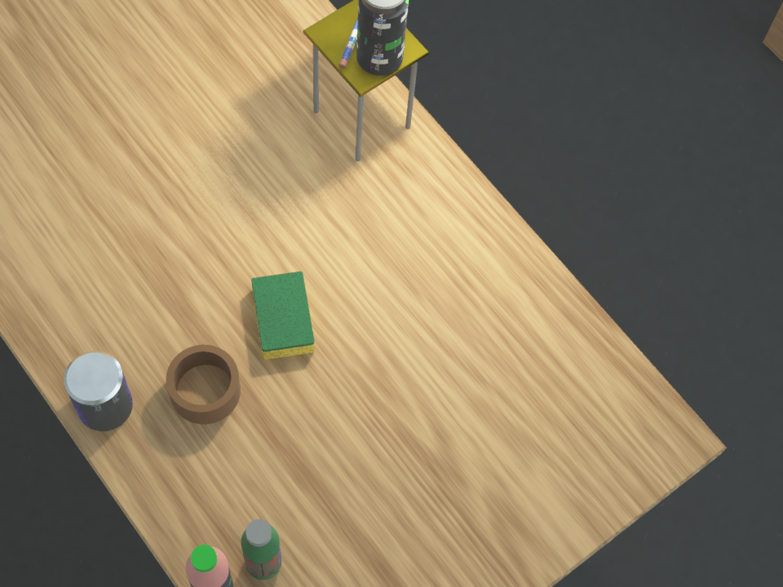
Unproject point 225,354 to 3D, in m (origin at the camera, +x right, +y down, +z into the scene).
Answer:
(-0.222, 0.081, 1.809)

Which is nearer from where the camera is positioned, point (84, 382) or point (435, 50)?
point (84, 382)

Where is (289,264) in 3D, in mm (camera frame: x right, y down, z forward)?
(-144, -41, 1923)

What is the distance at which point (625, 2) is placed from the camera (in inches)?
124.71

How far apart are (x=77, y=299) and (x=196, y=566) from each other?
0.48m

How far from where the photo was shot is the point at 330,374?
6.087 feet

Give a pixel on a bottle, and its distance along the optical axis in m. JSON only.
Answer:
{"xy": [261, 549], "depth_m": 1.622}

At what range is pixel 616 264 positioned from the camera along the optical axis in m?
2.88

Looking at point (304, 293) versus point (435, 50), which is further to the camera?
point (435, 50)

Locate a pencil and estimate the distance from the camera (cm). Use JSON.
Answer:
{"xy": [349, 47], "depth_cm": 183.3}

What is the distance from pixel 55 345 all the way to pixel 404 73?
55.71 inches

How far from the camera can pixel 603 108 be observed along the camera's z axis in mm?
3040

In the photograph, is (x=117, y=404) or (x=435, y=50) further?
(x=435, y=50)

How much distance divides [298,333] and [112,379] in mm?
263

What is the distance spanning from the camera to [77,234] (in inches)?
75.88

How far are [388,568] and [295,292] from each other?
0.40 meters

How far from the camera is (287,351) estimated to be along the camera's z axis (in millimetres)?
1847

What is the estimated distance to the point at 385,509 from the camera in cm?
177.9

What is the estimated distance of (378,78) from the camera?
1825mm
